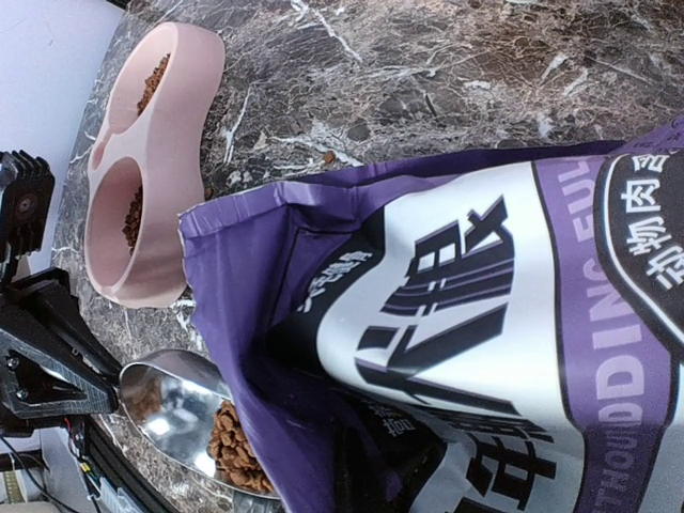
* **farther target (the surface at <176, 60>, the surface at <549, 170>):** the surface at <176, 60>
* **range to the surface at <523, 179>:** 6.8 cm
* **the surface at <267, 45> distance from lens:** 28.2 cm
